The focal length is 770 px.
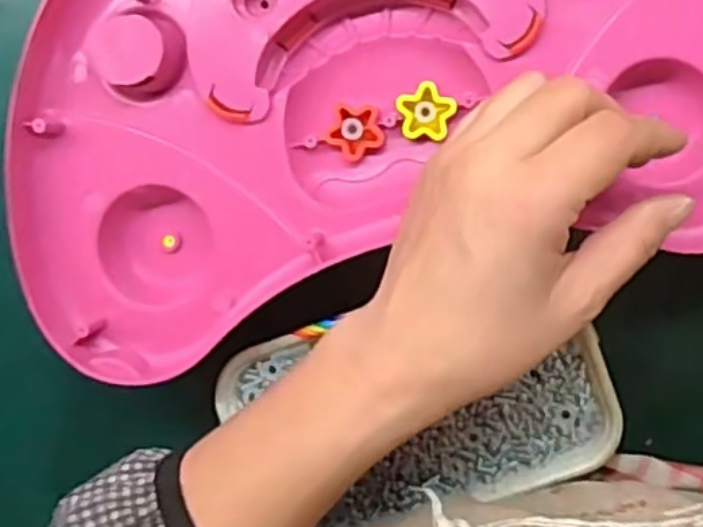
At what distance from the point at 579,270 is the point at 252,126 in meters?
0.162

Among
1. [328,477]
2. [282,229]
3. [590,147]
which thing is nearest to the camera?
[590,147]

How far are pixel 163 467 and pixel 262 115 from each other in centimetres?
15.1

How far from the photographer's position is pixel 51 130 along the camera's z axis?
360mm

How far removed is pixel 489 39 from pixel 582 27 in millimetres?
42

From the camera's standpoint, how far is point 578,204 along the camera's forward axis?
252 mm

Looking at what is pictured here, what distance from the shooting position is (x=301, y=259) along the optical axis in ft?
1.165

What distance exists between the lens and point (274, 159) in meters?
0.353

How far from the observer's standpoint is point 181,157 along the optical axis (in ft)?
1.194

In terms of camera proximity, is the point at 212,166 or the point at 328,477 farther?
the point at 212,166

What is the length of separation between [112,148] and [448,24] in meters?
0.166

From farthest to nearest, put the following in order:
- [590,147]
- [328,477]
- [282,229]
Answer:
[282,229] > [328,477] > [590,147]

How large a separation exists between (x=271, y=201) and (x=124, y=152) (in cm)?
7.4

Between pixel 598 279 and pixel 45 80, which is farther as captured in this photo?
pixel 45 80

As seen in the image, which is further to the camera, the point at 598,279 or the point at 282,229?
the point at 282,229

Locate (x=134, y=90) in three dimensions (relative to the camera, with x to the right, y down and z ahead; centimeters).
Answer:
(-10.0, -8.1, 36.2)

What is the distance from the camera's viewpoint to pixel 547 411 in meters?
0.372

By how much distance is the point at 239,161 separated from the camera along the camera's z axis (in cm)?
35.5

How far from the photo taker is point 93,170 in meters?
0.370

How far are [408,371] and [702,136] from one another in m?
0.172

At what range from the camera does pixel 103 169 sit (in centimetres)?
37.0

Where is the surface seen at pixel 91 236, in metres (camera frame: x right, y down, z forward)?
(-0.119, -0.015, 0.373)

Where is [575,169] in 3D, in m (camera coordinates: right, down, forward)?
(0.074, -0.031, 0.248)
